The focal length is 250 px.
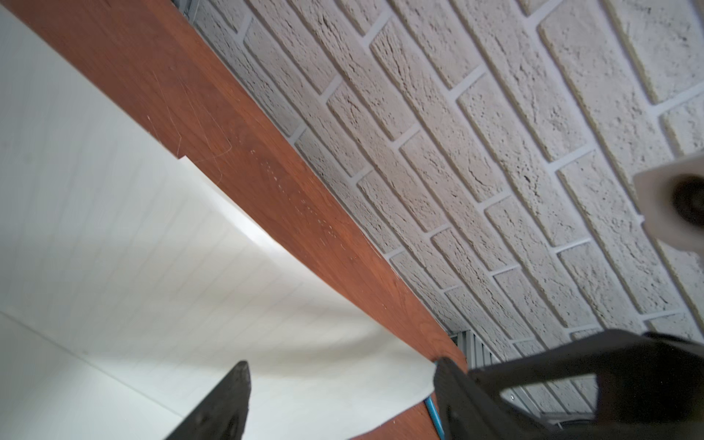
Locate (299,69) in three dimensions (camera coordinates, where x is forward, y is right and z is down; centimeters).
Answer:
(36.7, -7.3, -21.6)

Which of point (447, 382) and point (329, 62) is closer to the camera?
point (447, 382)

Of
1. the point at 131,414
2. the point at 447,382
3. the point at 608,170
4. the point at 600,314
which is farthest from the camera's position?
the point at 600,314

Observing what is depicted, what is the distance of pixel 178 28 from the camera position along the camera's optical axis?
313mm

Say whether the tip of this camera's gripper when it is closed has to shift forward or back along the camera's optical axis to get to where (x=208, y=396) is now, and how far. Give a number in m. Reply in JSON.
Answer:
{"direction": "back", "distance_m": 0.023}

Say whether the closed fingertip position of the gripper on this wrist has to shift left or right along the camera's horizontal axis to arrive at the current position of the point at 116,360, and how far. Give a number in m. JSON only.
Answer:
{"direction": "left", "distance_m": 0.140}

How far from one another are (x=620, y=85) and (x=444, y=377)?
348mm

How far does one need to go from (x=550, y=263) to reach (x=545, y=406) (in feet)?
1.151

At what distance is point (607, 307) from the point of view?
365 millimetres

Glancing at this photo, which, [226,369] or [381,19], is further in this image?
[381,19]

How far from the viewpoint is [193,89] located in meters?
0.285

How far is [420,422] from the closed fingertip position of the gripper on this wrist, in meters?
0.278

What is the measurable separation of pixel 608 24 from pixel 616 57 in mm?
31

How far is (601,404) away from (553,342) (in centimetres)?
40.9

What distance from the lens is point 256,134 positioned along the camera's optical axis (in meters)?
0.322

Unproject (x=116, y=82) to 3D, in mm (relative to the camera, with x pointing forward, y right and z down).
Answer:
(230, -216, -124)

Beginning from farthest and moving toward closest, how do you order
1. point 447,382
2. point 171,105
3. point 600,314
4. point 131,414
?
point 600,314 → point 171,105 → point 131,414 → point 447,382

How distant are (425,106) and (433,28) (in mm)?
79

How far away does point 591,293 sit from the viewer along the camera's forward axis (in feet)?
1.195

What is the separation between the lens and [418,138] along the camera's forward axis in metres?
0.352

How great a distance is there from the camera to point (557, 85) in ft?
0.886

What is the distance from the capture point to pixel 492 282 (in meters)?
0.420

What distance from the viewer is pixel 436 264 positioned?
1.459 feet

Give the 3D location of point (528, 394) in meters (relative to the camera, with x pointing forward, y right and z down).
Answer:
(0.517, 0.380, 0.336)

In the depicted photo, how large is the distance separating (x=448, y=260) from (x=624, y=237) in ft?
0.714

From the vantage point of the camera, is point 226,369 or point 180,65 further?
point 180,65

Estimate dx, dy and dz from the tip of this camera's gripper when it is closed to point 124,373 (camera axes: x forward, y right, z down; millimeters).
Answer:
(55, -136, 35)
